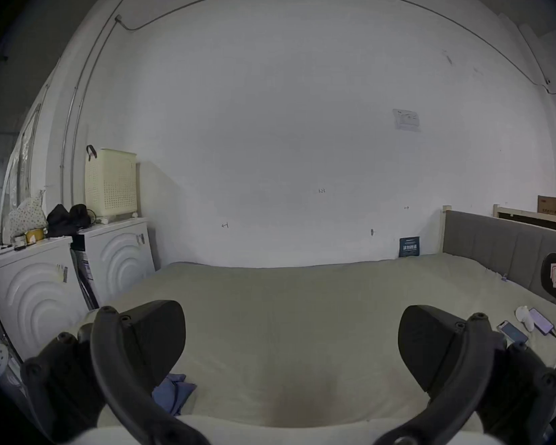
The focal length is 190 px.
quick q: point column 449, row 254 under 20in from the cam?
Answer: Nope
Find the real distance, not the image one, between point column 425, row 286 and point column 443, row 202. (Unit: inches)
Answer: Looks like 32.4in.
Give me the range from the camera to point column 344, row 263. (Unit: inches)
Answer: 47.1in, roughly.
How much distance separates the camera from point column 413, row 99 in inches?
Answer: The camera is 38.4in from point column 413, row 99.
Which one is farther, camera-wise: point column 425, row 286 or point column 205, row 96?
Answer: It's point column 205, row 96.
Depth estimate for point column 374, row 58, please. (Unit: inches)
Answer: Looks like 37.4in.
